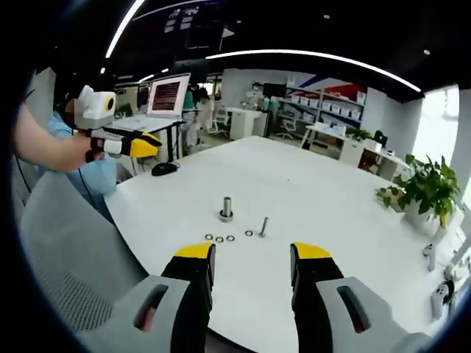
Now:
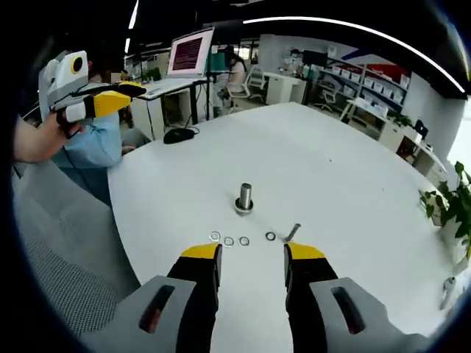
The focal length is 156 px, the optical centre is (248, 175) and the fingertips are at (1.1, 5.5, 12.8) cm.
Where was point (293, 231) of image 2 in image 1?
[263, 225]
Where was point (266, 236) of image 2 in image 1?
[245, 233]
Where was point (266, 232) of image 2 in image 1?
[245, 230]
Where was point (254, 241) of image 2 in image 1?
[237, 238]
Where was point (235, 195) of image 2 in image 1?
[218, 209]
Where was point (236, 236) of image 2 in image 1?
[224, 235]
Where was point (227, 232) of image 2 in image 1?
[217, 234]
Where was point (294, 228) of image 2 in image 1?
[264, 222]
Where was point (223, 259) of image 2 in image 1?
[216, 258]
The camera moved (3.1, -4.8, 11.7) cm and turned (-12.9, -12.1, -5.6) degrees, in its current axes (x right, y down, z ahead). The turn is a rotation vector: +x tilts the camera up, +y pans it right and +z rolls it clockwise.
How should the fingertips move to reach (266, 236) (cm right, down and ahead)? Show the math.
Same point in image 1: (245, 233)
Lens distortion: small
Without the rotation = (245, 233) rotated by (12.9, 12.1, 5.6) degrees = (274, 197)
Shift in y = 197 - 236 = -39 px
Pixels from centre = 197 - 175 = 22 px
Depth = (focal length * move down - pixels from centre * move ahead) / shift = (156 * (-4.8) - 22 * 11.7) / (-39) = (-748.8 - 257.4) / (-39) = -1006.2 / (-39) = 25.8 cm
Right of the camera: about 3.1 cm
Down from the camera: about 10.8 cm
Offset = (right, down, depth) - fingertips = (3.1, 10.8, 25.8) - (1.1, 5.5, 12.8) = (2.0, 5.3, 13.0) cm
Between the fingers? no
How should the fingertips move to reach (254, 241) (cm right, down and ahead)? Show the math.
Same point in image 1: (237, 238)
Lens distortion: small
Without the rotation = (237, 238) rotated by (12.9, 12.1, 5.6) degrees = (266, 200)
Shift in y = 200 - 241 = -41 px
Pixels from centre = 200 - 175 = 25 px
Depth = (focal length * move down - pixels from centre * move ahead) / shift = (156 * (-4.8) - 25 * 11.7) / (-41) = (-748.8 - 292.5) / (-41) = -1041.3 / (-41) = 25.4 cm
Right of the camera: about 1.0 cm
Down from the camera: about 11.5 cm
Offset = (right, down, depth) - fingertips = (1.0, 11.5, 25.4) - (1.1, 5.5, 12.8) = (-0.1, 6.0, 12.6) cm
Between the fingers? no
